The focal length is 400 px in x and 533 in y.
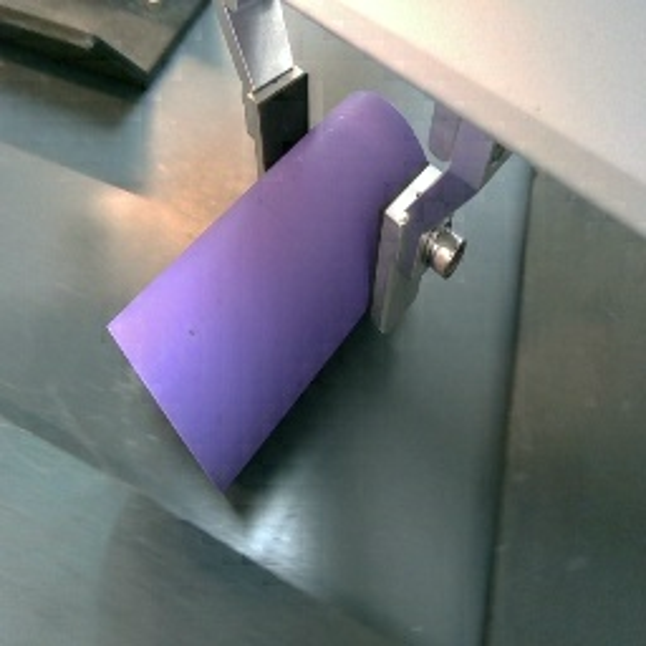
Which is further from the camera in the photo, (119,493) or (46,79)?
(46,79)

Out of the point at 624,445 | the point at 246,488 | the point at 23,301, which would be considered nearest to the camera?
the point at 624,445

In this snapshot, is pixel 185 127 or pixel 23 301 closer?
pixel 23 301

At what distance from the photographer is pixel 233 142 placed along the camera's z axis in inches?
7.98

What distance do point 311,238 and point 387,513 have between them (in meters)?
0.07

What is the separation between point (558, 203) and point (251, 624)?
0.17m

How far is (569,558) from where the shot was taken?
0.339 ft

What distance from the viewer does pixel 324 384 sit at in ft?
0.49

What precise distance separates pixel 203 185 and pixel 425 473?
0.459ft

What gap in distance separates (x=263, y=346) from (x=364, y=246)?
0.04 m

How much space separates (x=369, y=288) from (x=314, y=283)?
27mm

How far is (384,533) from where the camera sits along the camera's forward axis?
0.13 meters

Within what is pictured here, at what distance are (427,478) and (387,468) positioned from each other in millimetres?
14

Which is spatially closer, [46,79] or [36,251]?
[36,251]

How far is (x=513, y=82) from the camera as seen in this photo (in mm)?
61

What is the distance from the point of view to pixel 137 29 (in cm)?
23.2

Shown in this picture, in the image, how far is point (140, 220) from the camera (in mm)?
182

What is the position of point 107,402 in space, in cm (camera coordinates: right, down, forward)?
(-7.9, 2.3, 14.8)

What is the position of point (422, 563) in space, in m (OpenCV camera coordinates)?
(0.034, 0.058, 0.125)

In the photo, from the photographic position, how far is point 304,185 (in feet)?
0.43

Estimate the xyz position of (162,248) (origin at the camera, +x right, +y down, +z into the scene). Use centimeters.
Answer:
(-6.9, -2.5, 17.6)

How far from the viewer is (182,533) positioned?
4.60 inches

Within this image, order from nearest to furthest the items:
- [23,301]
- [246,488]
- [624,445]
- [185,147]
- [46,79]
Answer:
[624,445], [246,488], [23,301], [185,147], [46,79]
